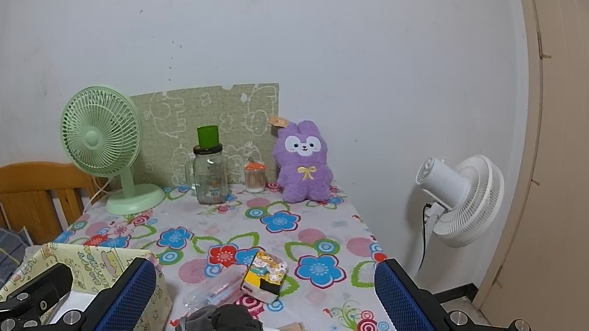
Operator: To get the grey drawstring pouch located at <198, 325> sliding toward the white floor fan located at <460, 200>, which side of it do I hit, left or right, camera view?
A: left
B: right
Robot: A
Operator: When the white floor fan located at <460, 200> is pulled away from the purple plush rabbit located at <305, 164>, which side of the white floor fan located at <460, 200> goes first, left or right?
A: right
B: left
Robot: A
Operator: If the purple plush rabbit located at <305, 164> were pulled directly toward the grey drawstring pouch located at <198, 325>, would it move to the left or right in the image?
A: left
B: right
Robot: A
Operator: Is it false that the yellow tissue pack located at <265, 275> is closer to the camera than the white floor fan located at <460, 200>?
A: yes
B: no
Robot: B
